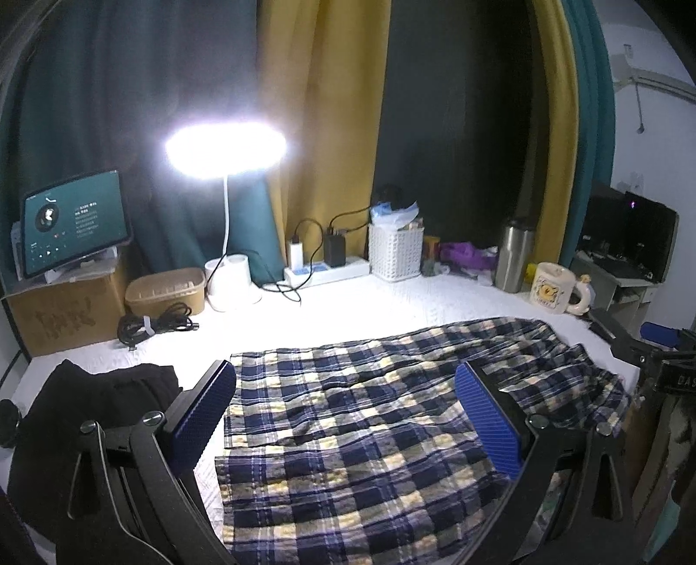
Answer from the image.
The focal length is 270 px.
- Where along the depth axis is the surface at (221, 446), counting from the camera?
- 21.5 cm
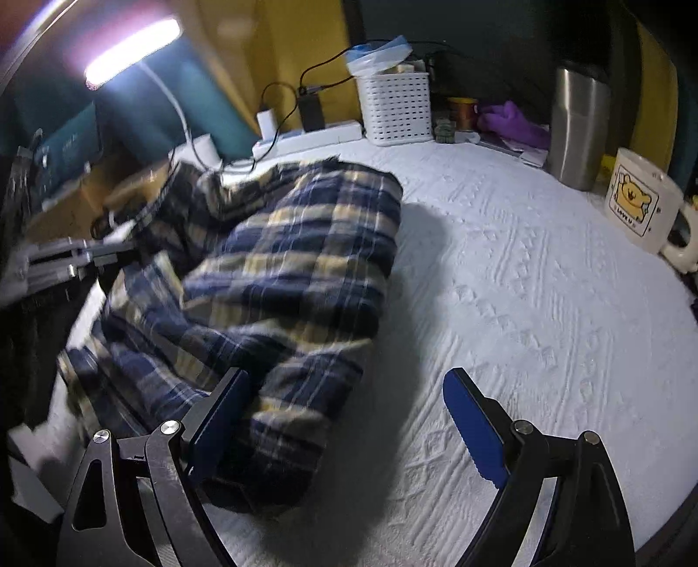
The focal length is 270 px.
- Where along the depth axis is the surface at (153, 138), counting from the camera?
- 36.4 cm
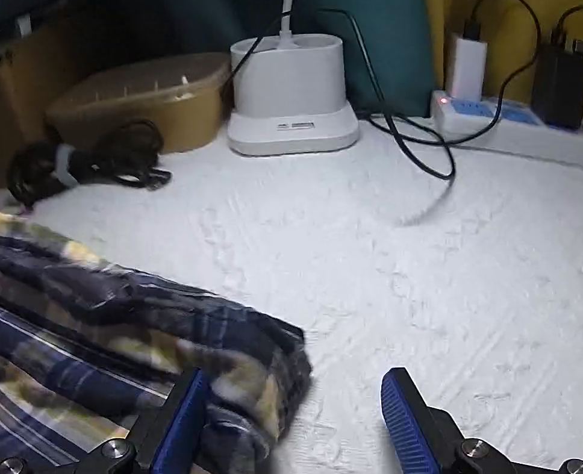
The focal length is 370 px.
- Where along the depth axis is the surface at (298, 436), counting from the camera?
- 12.1 cm
